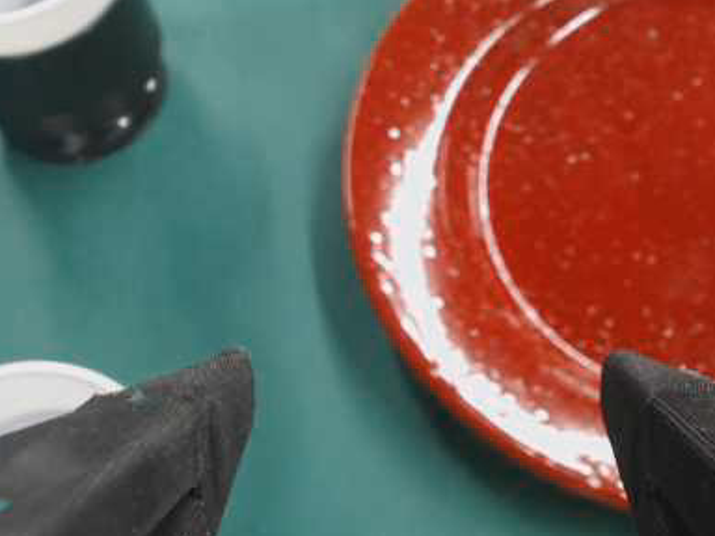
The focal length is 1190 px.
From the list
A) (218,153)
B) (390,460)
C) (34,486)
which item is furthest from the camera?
(218,153)

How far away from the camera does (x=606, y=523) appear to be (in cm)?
35.6

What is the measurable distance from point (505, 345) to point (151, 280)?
0.410 ft

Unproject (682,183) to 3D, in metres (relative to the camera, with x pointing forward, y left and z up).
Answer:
(0.409, -0.113, 0.030)

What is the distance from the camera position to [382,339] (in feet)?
1.296

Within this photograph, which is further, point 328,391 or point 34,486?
point 328,391

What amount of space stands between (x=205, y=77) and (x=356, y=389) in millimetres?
141

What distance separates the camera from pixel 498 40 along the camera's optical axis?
1.437 ft

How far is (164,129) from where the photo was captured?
1.453 feet

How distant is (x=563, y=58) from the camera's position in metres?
0.437

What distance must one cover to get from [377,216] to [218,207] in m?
0.062

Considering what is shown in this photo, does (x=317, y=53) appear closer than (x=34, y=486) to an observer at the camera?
No

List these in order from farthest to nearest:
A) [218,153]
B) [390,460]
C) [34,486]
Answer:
[218,153]
[390,460]
[34,486]

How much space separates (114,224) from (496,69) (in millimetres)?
148

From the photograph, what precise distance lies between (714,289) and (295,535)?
0.159 metres

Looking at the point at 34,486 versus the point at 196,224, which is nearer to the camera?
the point at 34,486

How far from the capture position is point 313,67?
1.477 ft

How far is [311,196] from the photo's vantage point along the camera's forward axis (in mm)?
424

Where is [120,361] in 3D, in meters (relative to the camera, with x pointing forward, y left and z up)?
(0.398, 0.079, -0.031)

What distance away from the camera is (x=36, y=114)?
41.4 cm

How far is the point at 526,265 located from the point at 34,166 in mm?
182

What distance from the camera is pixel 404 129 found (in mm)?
417

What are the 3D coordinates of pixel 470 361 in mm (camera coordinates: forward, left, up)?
(370, -35, -30)
